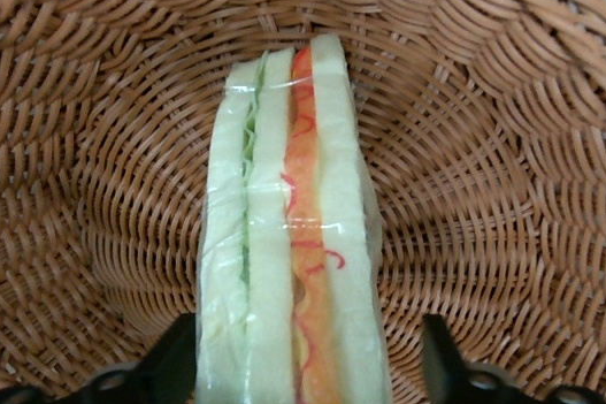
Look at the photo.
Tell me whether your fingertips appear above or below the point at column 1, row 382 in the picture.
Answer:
above
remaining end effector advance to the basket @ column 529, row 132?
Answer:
2.3 centimeters
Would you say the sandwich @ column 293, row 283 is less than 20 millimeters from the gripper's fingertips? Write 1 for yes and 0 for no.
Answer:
0
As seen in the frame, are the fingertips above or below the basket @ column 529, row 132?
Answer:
below
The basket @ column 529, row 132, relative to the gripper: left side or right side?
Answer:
right
